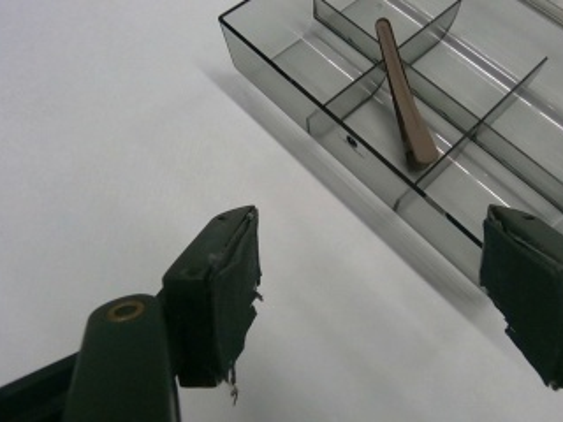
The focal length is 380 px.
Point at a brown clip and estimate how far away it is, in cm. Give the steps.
Pixel: (402, 97)
Edges: (377, 36), (427, 168)
Size in pixels = √((427 − 377)² + (168 − 36)²) = 141 px
Actual size ≈ 7.6 cm
Distance from the camera = focal length × actual size ÷ size in pixels = 380 × 7.6 ÷ 141 = 20.5 cm
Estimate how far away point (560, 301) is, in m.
0.070
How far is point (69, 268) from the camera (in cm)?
17.8
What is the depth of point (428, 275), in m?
0.181
